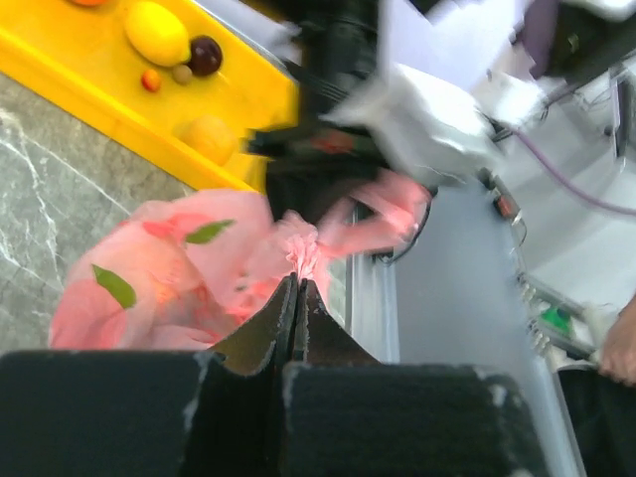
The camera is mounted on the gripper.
**Question:** Is the dark plum less than 40 inches out from the lens? Answer in JSON.
**Answer:** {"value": true}

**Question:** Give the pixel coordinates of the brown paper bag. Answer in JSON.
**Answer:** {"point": null}

**Question:** Next, the distance between the lemon @ (159, 31) and point (437, 53). In inches, please. A rough figure will do. Answer in JSON.
**Answer:** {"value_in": 20}

